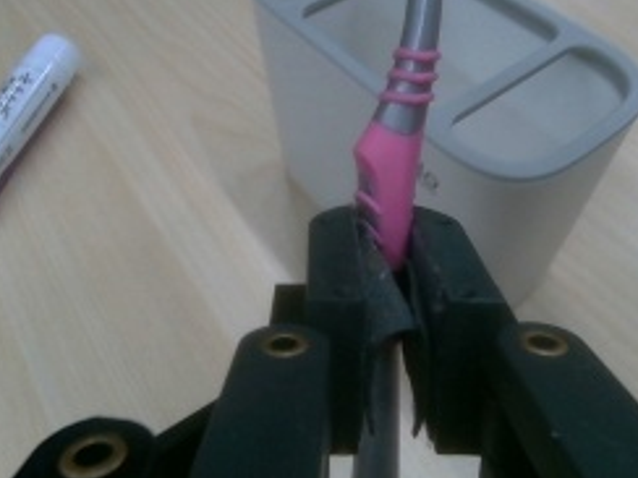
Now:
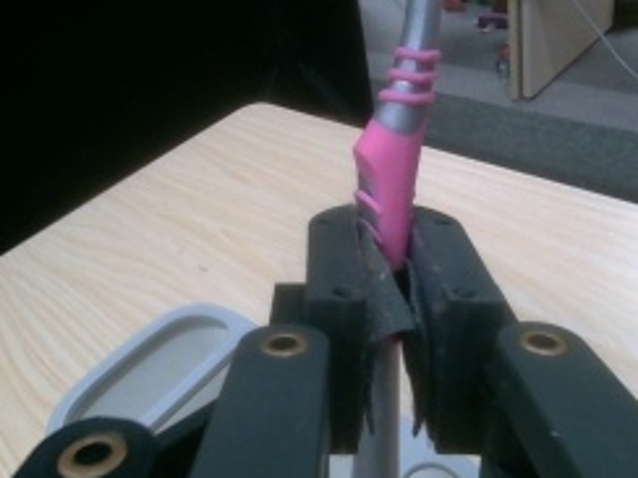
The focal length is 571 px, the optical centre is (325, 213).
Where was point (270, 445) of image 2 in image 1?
on the gripper
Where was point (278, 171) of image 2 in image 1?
out of view
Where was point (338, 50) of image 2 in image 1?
out of view
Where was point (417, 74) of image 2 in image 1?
moved
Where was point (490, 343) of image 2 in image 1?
on the gripper
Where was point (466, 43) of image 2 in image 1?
out of view
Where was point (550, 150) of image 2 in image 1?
hidden
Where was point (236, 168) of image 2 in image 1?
out of view
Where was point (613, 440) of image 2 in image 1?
on the gripper
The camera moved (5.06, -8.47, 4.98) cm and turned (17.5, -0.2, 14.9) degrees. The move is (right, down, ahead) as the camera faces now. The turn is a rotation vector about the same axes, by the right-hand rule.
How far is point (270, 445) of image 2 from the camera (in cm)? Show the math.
Same point in image 1: it moves with the camera, so can't triangulate
Depth by eye ≈ 5.5 cm
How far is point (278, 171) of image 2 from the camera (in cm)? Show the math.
Same point in image 1: out of view, so can't triangulate
Depth by eye ≈ 50.1 cm
